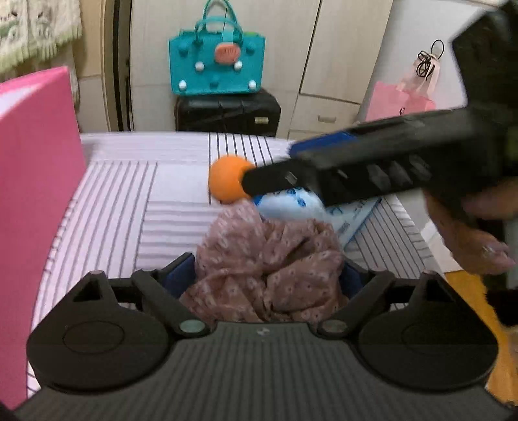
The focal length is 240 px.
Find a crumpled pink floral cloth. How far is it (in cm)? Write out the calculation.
Pixel: (269, 259)
Edges: (194, 261), (344, 261)
Span in the image = 344 − 194 = 150 px
Real span ≈ 7.8 cm
Depth = focal length × real span ÷ span in the image = 240 × 7.8 ÷ 150 = 12.5 cm
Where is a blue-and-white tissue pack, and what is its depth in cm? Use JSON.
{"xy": [291, 204], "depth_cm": 18.7}
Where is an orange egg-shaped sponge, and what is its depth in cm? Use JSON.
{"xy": [225, 181], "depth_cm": 18.7}
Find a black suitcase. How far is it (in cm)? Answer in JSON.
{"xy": [227, 113], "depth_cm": 71.3}
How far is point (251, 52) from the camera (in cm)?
63.8
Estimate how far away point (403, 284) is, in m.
0.079
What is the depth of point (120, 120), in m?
0.651
